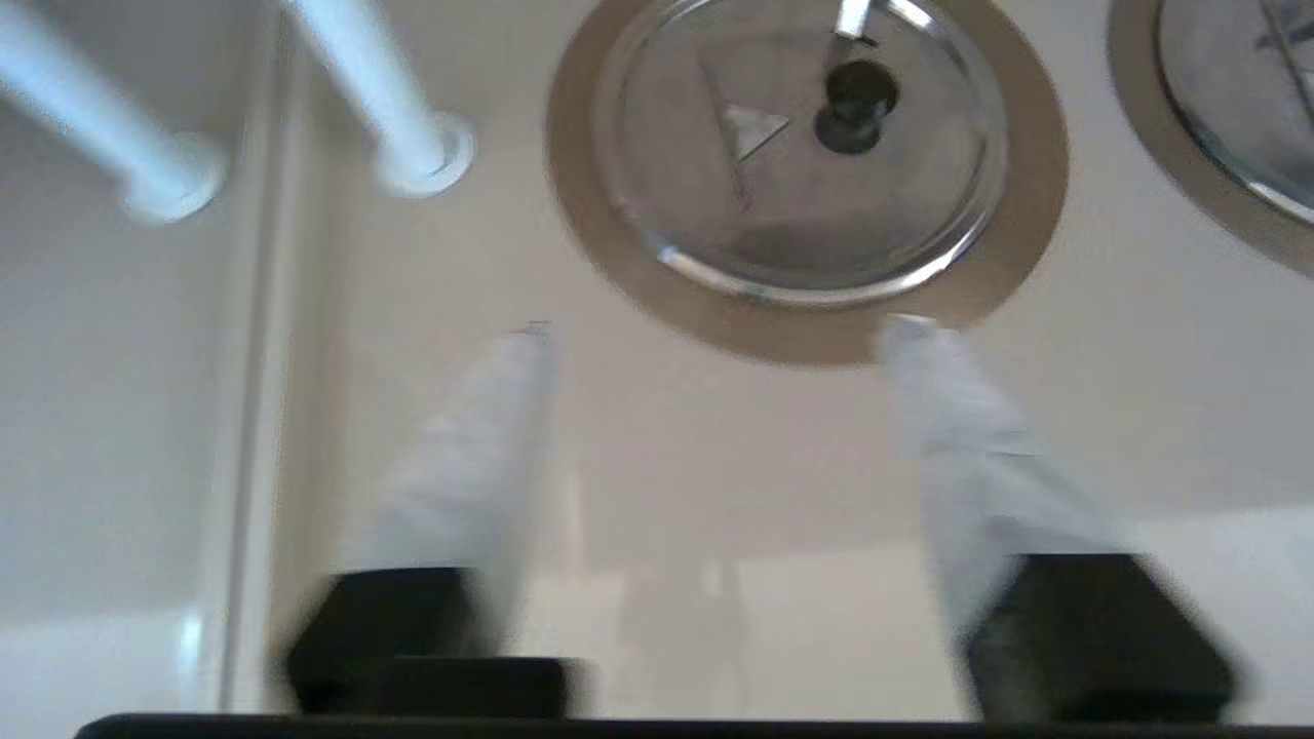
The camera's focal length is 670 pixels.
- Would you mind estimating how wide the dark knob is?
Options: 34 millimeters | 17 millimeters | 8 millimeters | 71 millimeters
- 34 millimeters
